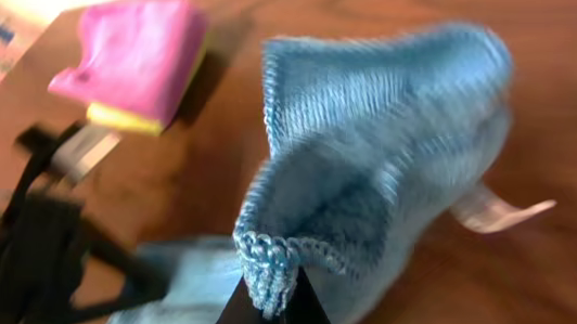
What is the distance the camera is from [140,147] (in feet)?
1.19

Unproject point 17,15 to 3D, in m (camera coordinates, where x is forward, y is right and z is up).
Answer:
(0.888, -0.720, 0.389)

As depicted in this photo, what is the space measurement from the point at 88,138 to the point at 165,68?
0.12 meters

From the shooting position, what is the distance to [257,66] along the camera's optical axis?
13.59 inches

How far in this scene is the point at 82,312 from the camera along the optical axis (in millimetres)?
189

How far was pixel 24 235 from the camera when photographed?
0.544 ft

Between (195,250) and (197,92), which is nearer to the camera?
(195,250)

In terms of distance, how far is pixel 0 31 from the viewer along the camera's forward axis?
0.86 meters

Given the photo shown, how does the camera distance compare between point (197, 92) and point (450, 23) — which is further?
point (197, 92)

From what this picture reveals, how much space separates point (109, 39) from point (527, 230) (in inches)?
15.71

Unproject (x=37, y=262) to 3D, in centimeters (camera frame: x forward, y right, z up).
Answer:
(16.9, -12.5, -5.0)

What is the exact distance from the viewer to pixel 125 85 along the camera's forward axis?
0.33 metres

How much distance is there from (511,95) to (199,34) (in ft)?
0.89

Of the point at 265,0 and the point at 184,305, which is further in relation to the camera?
the point at 265,0

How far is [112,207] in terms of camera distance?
1.088 ft

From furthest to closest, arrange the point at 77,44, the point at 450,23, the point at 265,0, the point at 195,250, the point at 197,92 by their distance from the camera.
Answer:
the point at 77,44
the point at 265,0
the point at 197,92
the point at 450,23
the point at 195,250

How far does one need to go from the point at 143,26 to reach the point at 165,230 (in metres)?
0.20

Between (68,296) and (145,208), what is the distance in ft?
0.43

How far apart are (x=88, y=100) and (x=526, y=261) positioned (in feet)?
1.24

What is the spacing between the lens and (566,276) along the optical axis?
0.547ft

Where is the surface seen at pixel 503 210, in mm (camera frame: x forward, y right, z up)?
(190, 113, -26)

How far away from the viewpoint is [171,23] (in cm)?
32.5

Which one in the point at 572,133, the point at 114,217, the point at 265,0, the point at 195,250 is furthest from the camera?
the point at 265,0
